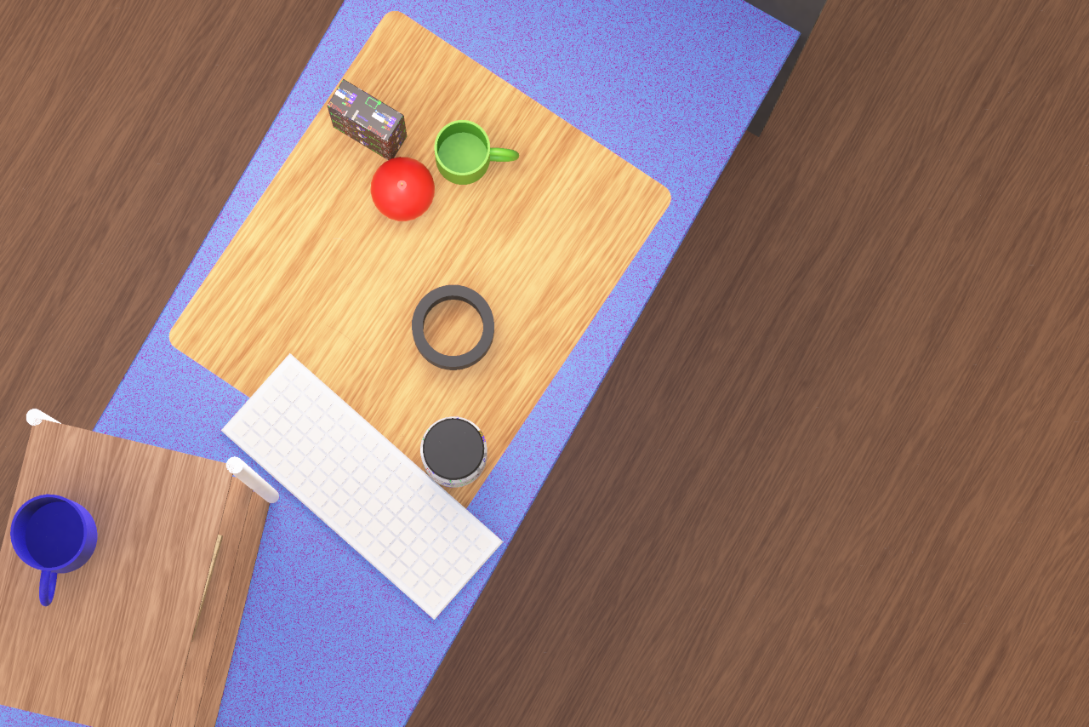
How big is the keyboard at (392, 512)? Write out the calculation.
True span ≈ 35.8 cm
Endpoints: (255, 391), (468, 580)
Span in the image = √((468 − 255)² + (580 − 391)²) = 285 px
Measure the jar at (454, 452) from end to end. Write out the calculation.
True span ≈ 8.5 cm
Endpoints: (443, 418), (465, 484)
Span in the image = √((465 − 443)² + (484 − 418)²) = 70 px
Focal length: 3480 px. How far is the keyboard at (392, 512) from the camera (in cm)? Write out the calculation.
Depth = focal length × true span ÷ span in the image = 3480 × 35.8 ÷ 285 = 437.1 cm
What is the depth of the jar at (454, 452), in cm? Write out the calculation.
Depth = focal length × true span ÷ span in the image = 3480 × 8.5 ÷ 70 = 422.6 cm
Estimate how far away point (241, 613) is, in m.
4.357
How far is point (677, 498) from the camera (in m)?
5.211
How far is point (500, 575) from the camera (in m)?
5.197
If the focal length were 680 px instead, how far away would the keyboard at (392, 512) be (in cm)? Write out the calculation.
Depth = focal length × true span ÷ span in the image = 680 × 35.8 ÷ 285 = 85.4 cm
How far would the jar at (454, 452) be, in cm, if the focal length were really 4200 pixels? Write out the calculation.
Depth = focal length × true span ÷ span in the image = 4200 × 8.5 ÷ 70 = 510.0 cm
